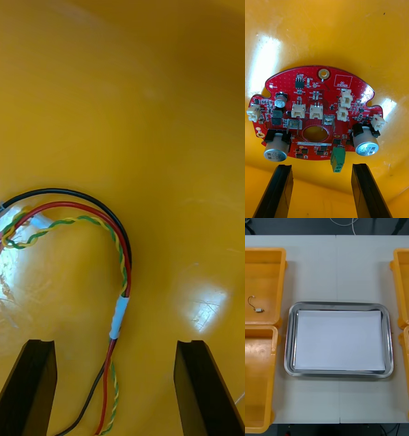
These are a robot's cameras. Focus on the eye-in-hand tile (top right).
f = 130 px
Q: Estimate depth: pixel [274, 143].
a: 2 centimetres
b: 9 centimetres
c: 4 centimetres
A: b
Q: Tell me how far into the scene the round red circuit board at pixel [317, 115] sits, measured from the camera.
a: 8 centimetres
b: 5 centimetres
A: a
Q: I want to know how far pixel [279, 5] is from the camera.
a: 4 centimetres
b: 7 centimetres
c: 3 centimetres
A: b
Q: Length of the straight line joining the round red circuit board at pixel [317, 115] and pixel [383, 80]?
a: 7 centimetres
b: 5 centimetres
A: b
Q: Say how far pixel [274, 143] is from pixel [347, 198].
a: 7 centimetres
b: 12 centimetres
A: b
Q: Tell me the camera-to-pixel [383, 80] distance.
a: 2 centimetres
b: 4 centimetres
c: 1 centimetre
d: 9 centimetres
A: d
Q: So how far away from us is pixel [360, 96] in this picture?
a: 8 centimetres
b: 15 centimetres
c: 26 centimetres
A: a
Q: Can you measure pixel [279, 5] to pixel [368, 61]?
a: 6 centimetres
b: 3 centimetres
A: a
